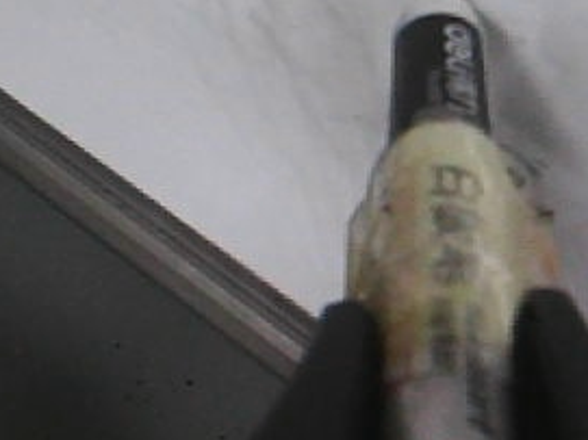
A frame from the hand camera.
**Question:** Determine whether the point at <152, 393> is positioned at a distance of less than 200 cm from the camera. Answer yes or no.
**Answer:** yes

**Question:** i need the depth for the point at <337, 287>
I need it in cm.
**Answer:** roughly 22.5 cm

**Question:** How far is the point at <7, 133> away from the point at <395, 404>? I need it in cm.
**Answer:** roughly 19.3 cm

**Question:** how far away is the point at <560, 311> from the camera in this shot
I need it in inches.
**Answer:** roughly 4.2 in

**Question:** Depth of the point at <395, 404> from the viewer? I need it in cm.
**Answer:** roughly 10.4 cm

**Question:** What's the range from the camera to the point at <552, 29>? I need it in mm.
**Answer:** roughly 164 mm

